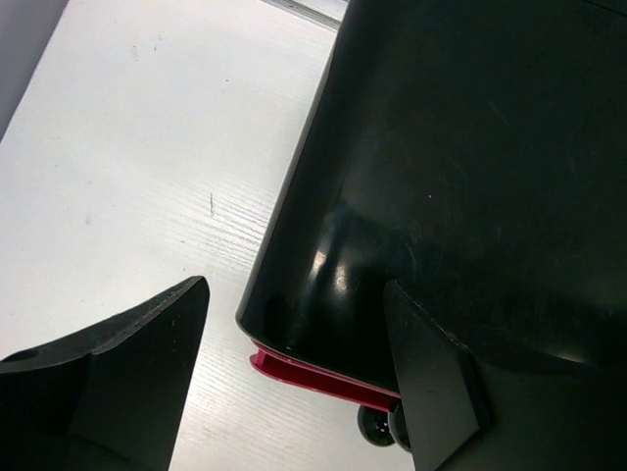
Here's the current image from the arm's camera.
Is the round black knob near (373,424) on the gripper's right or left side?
right

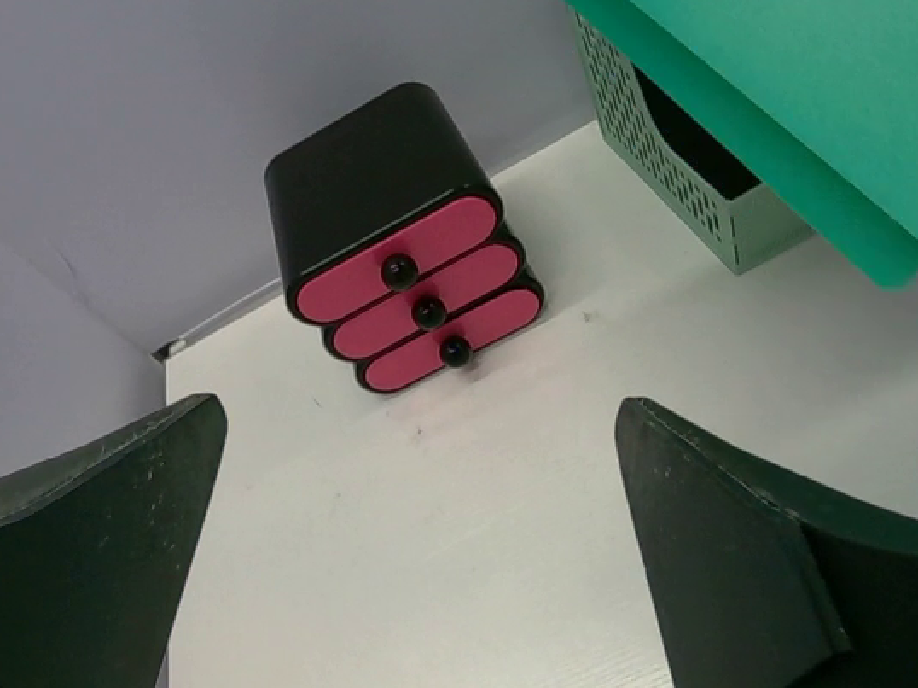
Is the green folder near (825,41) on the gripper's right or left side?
right

